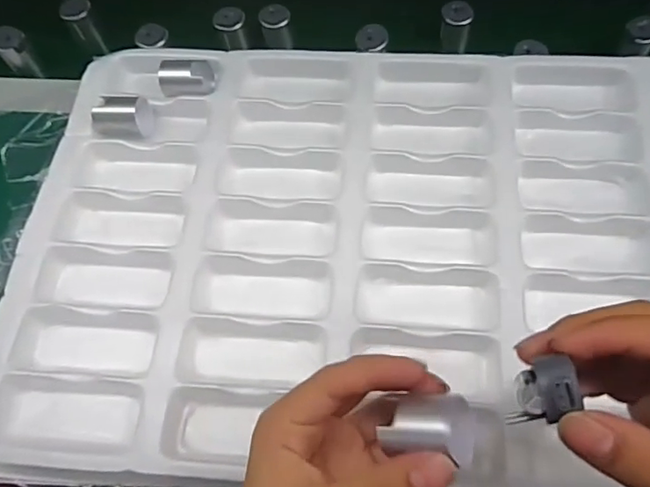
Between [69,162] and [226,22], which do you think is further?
[226,22]

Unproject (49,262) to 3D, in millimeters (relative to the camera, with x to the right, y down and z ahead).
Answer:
(-191, 13, 391)

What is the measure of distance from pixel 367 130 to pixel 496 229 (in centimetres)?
12.3

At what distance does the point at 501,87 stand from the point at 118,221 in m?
0.31

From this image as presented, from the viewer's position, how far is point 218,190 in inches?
16.07

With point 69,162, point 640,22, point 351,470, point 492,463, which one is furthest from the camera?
point 640,22

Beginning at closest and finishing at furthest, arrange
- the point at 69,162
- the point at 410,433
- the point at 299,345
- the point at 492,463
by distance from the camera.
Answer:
the point at 410,433 < the point at 492,463 < the point at 299,345 < the point at 69,162

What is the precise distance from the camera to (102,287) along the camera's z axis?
41.4 cm

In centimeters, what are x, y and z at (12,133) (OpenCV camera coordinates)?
(-27.7, -9.8, 49.6)

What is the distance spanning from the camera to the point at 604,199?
0.39 meters

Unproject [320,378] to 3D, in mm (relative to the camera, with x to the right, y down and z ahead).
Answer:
(-2, 65, 265)

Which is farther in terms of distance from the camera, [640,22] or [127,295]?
[640,22]

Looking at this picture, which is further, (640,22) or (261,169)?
(640,22)

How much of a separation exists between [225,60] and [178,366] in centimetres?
24.8

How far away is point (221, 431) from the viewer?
349 millimetres

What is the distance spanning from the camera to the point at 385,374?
252 millimetres

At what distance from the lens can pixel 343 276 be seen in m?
0.36

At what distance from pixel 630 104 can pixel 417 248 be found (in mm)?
198

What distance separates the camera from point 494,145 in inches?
15.64

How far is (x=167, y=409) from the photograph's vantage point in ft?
1.12

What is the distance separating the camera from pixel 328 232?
397mm

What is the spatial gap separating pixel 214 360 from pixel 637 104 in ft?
1.17

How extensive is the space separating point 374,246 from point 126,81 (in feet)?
0.84
